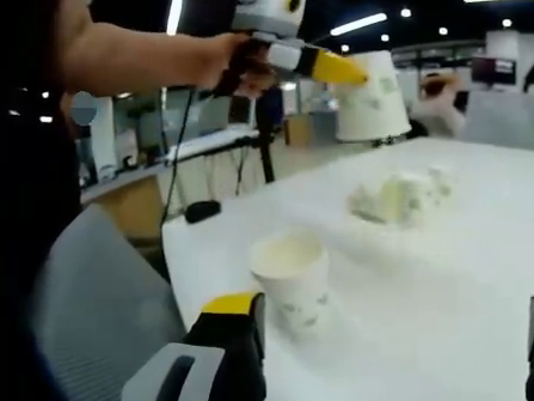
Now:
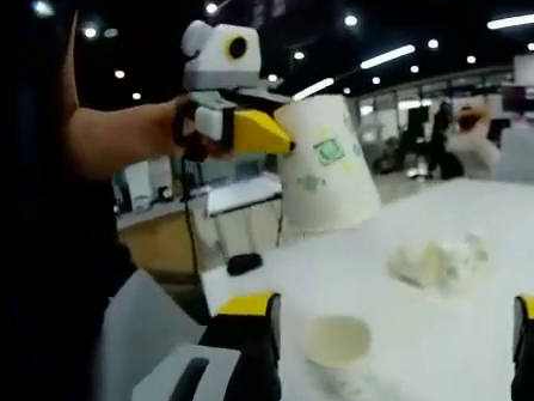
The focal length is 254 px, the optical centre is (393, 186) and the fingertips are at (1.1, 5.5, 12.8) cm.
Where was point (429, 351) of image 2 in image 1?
[390, 281]
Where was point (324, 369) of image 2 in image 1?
[272, 286]
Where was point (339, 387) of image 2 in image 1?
[291, 313]
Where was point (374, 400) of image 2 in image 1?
[330, 333]
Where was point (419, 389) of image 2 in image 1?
[380, 321]
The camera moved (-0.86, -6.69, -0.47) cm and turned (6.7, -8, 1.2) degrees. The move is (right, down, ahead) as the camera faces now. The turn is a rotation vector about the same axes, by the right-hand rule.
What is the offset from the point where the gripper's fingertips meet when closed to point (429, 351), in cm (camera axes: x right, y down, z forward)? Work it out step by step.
In image 1: (390, 281)
Lens distortion: too large to triangulate
Depth ~ 27.8 cm
Right of the camera ~ 4.7 cm
Down from the camera ~ 21.5 cm
From the fingertips = (right, down, depth) - fingertips = (4.7, 21.5, 27.8) - (1.1, 5.5, 12.8) = (3.6, 16.0, 15.0) cm
Between the fingers? no
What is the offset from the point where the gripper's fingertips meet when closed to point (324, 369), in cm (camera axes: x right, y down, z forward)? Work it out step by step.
In image 1: (272, 286)
Lens distortion: too large to triangulate
Depth ~ 17.9 cm
Right of the camera ~ -6.2 cm
Down from the camera ~ 16.5 cm
From the fingertips = (right, down, depth) - fingertips = (-6.2, 16.5, 17.9) - (1.1, 5.5, 12.8) = (-7.3, 11.0, 5.1) cm
Between the fingers? no
